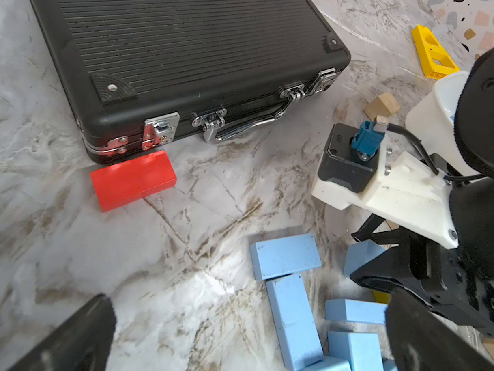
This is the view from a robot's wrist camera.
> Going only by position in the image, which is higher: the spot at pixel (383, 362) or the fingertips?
The fingertips.
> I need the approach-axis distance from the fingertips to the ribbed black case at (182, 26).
207 millimetres.
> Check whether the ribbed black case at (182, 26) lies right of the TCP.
No.
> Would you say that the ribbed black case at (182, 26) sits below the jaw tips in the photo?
No.
